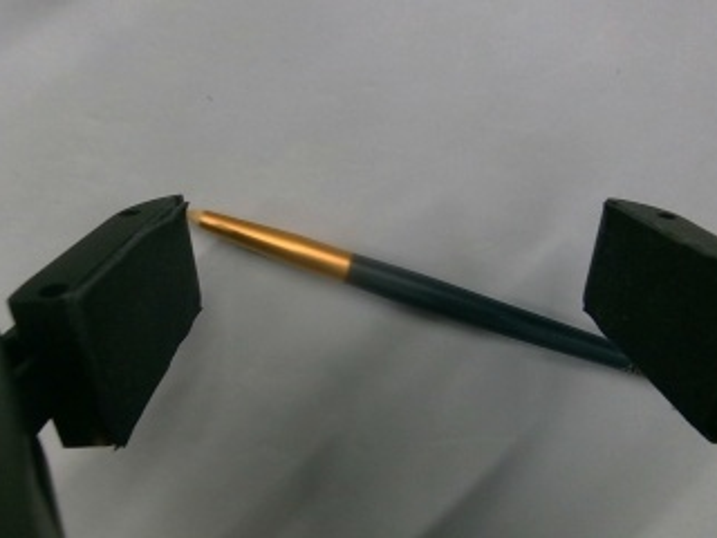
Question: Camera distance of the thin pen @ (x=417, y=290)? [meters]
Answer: 0.114

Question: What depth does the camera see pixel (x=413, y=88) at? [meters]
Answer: 0.120

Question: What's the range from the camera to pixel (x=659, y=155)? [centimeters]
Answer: 12.4

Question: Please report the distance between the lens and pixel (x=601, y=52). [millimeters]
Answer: 124

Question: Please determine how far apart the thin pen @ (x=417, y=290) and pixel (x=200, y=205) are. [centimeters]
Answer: 5.5

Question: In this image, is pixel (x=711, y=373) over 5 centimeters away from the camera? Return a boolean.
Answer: True

